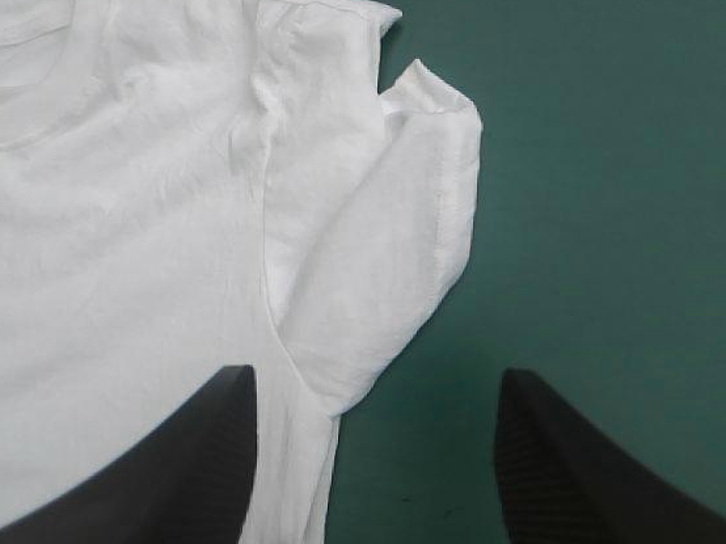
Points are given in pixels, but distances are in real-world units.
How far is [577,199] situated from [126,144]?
0.753 feet

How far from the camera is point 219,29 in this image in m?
0.335

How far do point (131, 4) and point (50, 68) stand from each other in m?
0.056

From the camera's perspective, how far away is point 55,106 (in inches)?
13.57

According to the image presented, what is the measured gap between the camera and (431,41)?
0.329 m

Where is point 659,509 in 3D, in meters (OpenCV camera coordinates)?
(0.034, 0.027, 0.076)

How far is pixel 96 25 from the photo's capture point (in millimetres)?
344

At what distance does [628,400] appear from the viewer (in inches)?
11.75

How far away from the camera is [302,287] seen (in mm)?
313

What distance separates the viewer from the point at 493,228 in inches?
12.38

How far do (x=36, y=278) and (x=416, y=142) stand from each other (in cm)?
20.5

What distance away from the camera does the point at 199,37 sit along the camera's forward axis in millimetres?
336

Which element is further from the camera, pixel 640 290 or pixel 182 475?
pixel 640 290

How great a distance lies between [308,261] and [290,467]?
96 millimetres

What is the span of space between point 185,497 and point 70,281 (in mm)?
280

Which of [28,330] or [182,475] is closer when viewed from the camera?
[182,475]

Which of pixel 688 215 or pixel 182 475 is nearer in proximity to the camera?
pixel 182 475

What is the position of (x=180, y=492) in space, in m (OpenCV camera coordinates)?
(-0.022, 0.027, 0.081)

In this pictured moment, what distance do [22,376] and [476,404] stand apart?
0.223 metres

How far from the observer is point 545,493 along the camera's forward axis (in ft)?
0.312

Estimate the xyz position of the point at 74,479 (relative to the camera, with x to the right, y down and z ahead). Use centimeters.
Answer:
(-13.9, 9.9, 32.0)
